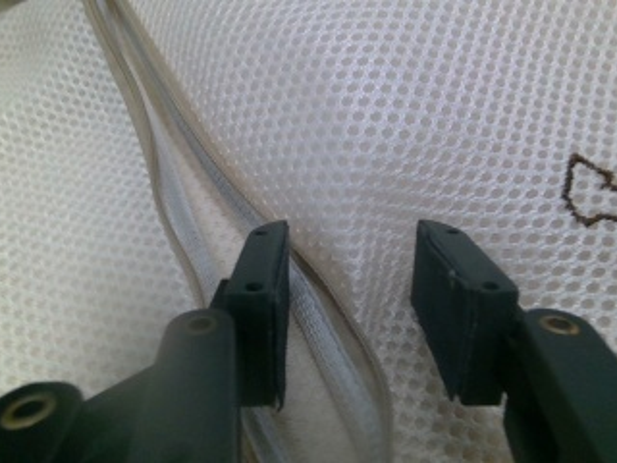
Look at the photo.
Operator: Quick one: depth of the spot at pixel (120, 85)? Measure in cm. Reply in plain English.
Robot: The spot at pixel (120, 85) has a depth from the camera of 14.5 centimetres.
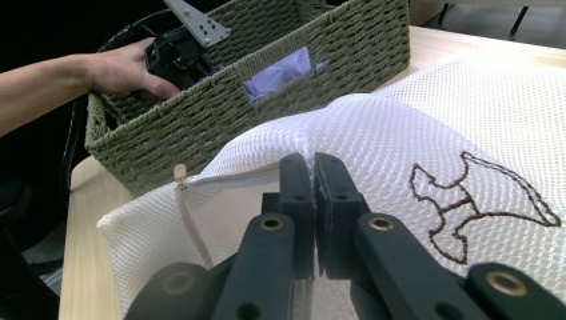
Operator: Quick one: depth of the spot at pixel (94, 155)? Measure in cm. Reply in plain English.
Robot: The spot at pixel (94, 155) has a depth from the camera of 25.1 centimetres.
